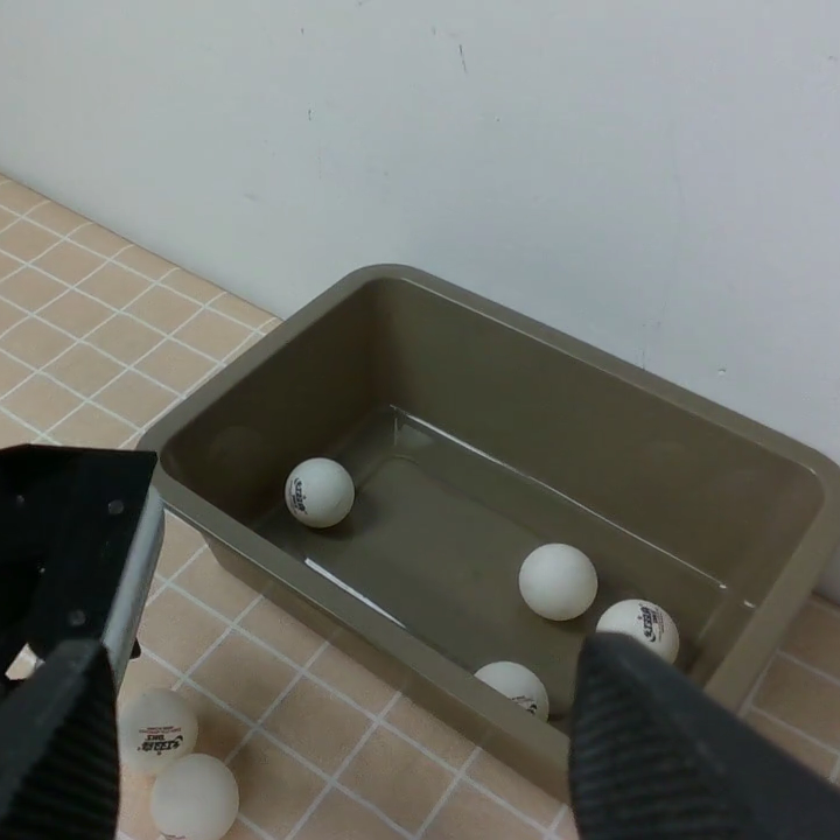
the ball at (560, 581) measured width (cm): 4
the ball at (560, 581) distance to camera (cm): 54
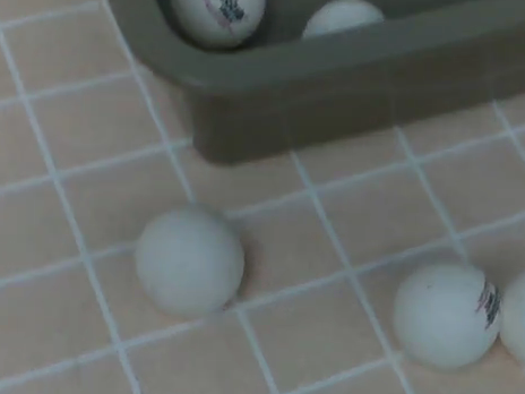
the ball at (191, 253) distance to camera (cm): 36
